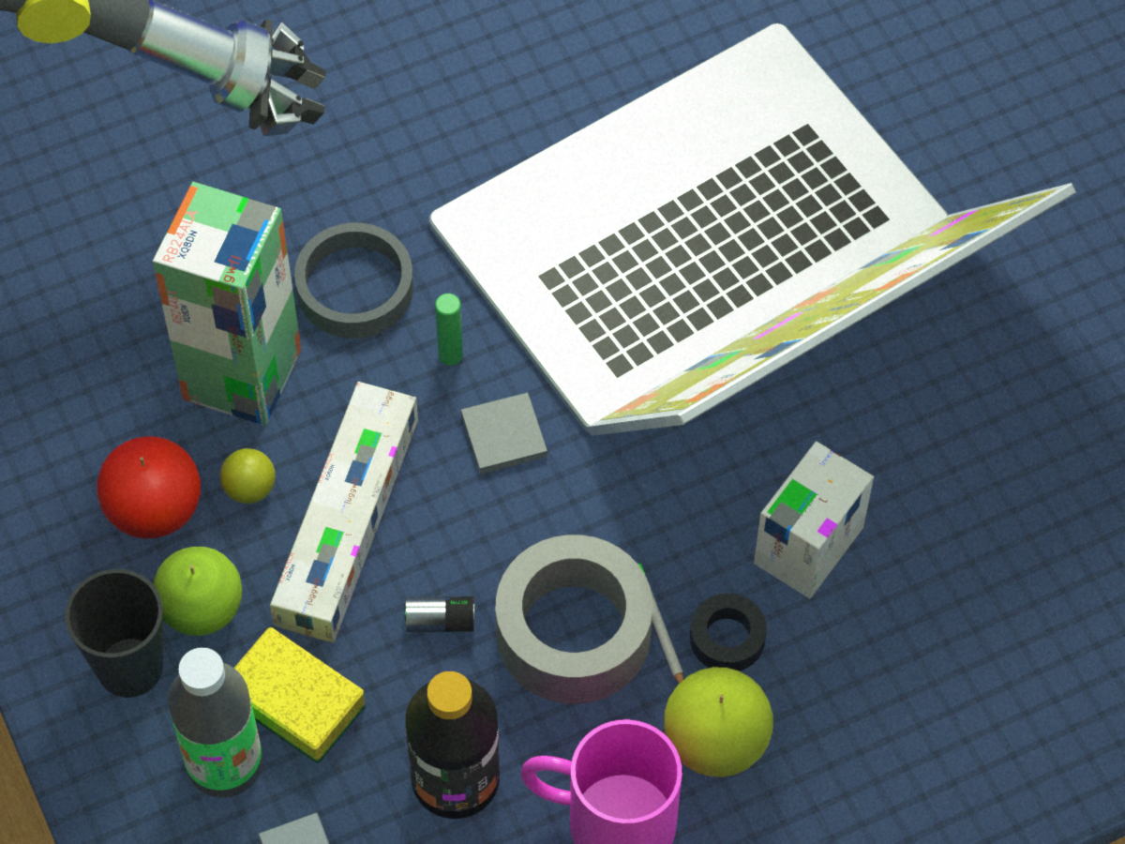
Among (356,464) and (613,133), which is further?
(613,133)

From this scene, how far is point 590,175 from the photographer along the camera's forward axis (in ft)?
7.804

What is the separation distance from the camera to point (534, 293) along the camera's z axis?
91.53 inches

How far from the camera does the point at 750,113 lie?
94.83 inches

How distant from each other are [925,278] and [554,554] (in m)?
0.337

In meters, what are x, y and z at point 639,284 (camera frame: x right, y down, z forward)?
(0.061, -0.108, 2.328)

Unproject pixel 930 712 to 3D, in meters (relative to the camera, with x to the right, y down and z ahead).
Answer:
(0.269, 0.212, 2.167)

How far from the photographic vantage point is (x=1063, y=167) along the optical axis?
239.9 cm

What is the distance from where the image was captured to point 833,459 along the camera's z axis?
7.125 feet

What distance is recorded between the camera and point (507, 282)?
7.643 ft

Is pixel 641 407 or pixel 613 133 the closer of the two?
pixel 641 407

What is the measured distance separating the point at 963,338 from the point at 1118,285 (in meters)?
0.136

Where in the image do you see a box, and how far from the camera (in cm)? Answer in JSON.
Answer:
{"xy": [813, 519], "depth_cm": 214.8}

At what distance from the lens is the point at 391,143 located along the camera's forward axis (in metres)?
2.408

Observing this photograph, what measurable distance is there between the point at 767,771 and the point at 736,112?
571 mm

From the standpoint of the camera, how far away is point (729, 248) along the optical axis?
92.32 inches

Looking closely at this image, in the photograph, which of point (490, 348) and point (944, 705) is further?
point (490, 348)

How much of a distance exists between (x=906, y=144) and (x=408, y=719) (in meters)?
0.685
